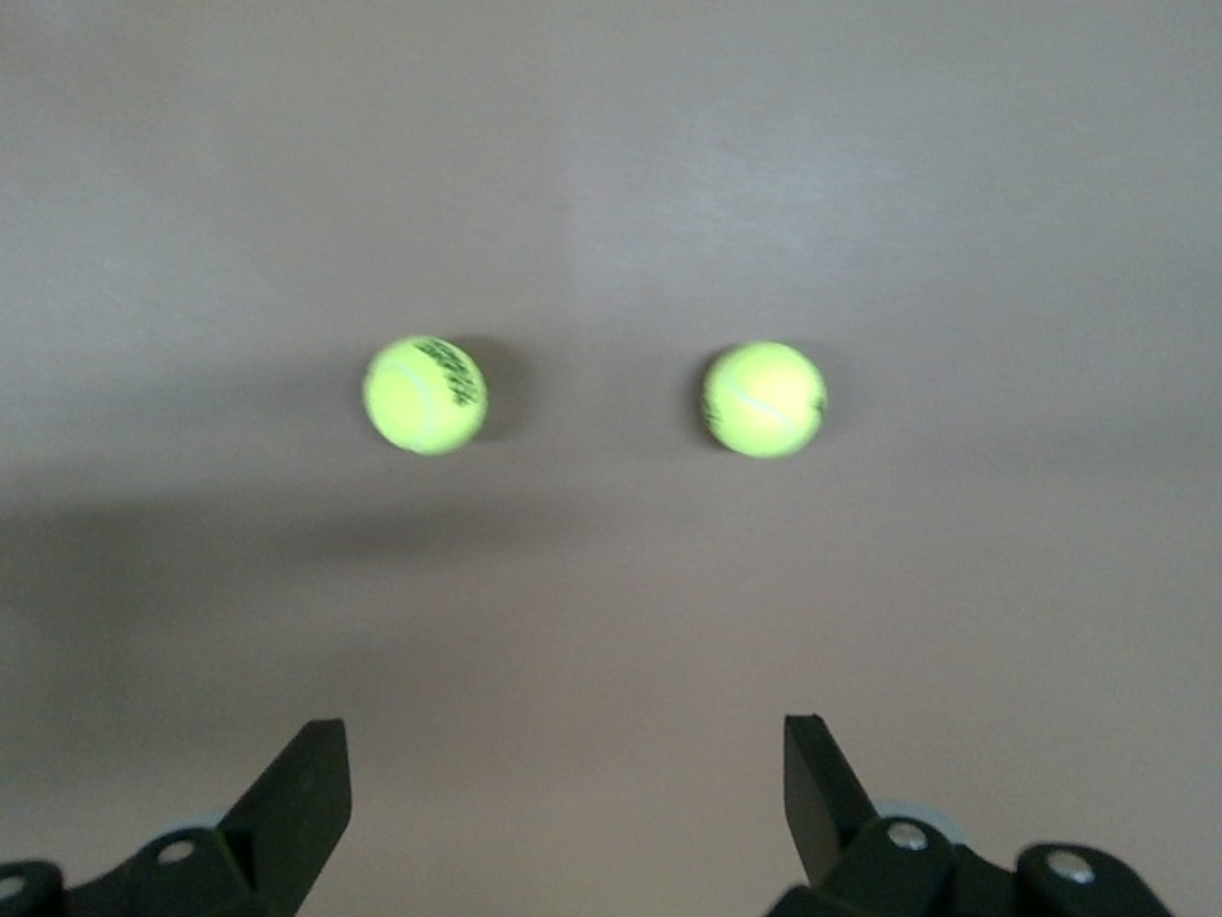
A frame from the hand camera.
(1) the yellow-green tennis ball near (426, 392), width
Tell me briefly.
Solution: My estimate is 6.9 cm.
